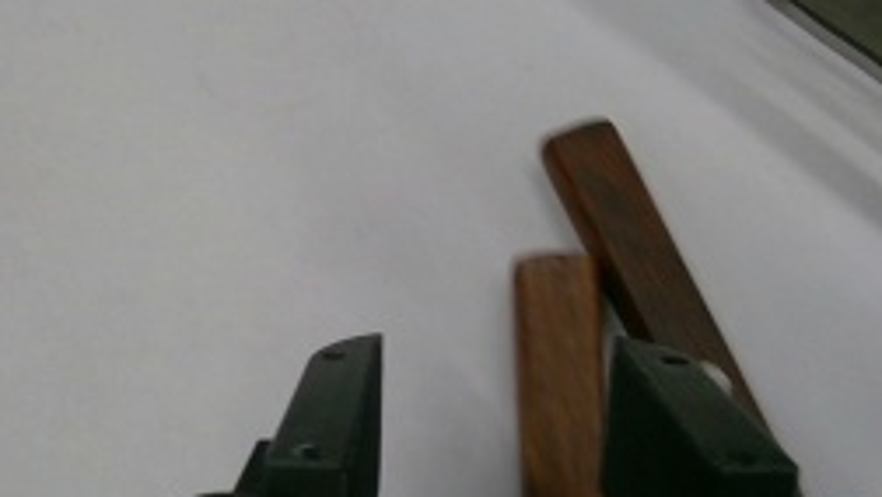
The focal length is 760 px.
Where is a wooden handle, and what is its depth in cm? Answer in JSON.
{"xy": [586, 159], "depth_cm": 15.5}
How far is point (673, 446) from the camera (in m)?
0.078
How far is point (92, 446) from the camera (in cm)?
14.2
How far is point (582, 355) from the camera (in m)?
0.136
